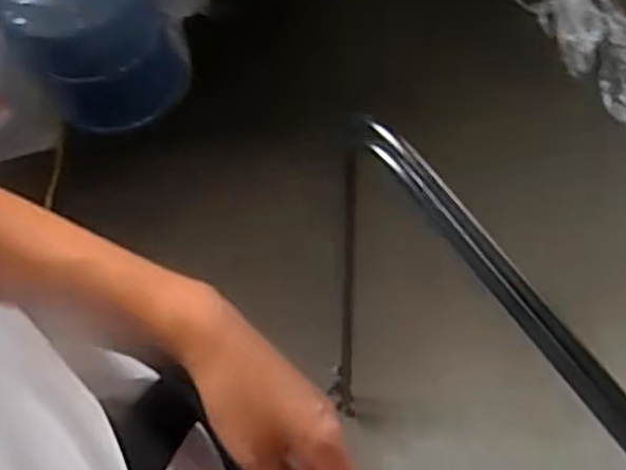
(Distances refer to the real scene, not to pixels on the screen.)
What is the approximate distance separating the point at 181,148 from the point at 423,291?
2.111ft

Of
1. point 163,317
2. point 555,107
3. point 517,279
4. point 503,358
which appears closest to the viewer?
point 163,317

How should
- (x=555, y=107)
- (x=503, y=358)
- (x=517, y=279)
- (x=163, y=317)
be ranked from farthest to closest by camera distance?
(x=555, y=107) → (x=503, y=358) → (x=517, y=279) → (x=163, y=317)

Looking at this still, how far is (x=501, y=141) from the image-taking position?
1.591 metres

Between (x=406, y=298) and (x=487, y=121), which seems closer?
(x=406, y=298)

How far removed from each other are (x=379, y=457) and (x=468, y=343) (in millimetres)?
259

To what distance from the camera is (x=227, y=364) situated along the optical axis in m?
0.364

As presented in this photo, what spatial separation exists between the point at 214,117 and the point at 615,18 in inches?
35.32

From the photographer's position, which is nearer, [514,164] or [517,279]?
[517,279]

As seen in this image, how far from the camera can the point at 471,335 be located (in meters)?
1.340

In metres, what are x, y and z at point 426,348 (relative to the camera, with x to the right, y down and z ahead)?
(0.210, 0.209, 1.359)

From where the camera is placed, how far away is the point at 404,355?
136.4 centimetres

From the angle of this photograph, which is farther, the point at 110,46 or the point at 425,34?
the point at 425,34

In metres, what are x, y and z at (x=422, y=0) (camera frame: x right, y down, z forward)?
(0.246, -0.526, 1.641)

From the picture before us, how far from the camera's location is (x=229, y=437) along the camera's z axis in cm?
36.2

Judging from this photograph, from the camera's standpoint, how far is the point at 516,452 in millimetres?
1243

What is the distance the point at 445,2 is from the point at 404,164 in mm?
1323

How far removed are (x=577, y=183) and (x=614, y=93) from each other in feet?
0.646

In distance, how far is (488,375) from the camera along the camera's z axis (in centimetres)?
129.8

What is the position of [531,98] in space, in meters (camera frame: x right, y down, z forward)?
(0.466, -0.292, 1.556)

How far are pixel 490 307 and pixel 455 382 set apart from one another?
0.153 metres

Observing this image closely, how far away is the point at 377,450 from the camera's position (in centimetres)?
129.1

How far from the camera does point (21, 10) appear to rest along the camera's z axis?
1200mm
